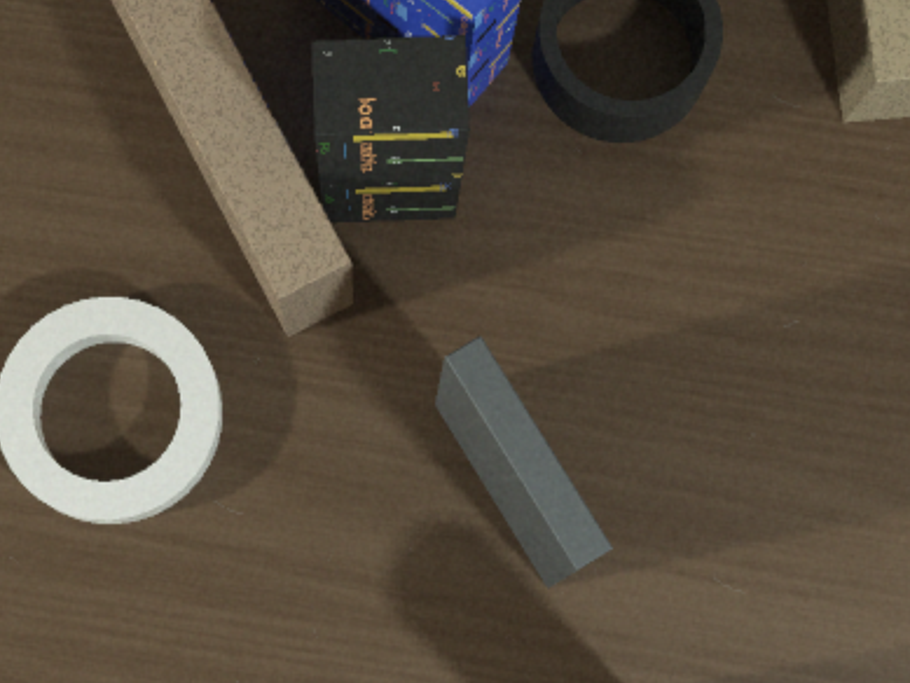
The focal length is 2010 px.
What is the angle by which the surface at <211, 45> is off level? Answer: Approx. 0 deg.
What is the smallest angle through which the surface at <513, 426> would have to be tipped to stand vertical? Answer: Approx. 90 deg.
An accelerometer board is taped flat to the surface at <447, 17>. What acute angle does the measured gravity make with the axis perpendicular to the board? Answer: Approx. 90 deg.
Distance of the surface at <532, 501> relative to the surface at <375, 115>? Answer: Approx. 185 millimeters.
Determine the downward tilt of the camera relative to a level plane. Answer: Approx. 80 deg.
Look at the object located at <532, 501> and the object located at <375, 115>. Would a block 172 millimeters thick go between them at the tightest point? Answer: No.
